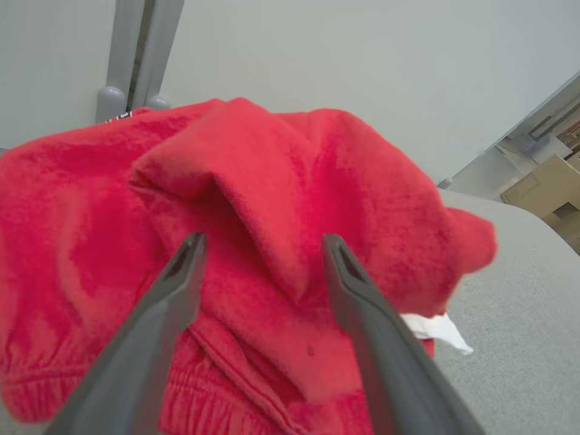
Q1. what depth is the surface at (515, 221) at
(Unit: centimetres)
A1. 61.6

Q2. In three-dimensional space, how far apart are the surface at (515, 221) and the surface at (498, 183)? (Unit: centimetres)
A2. 208.4

Q3. Depth estimate for the surface at (64, 75), please. (Unit: centimetres)
A3. 39.0

Q4. More than 600 centimetres between the camera and the surface at (576, 98)? Reply YES or NO.
A4. NO

Q5. For this image, determine the depth of the surface at (95, 51). (Unit: centimetres)
A5. 38.4

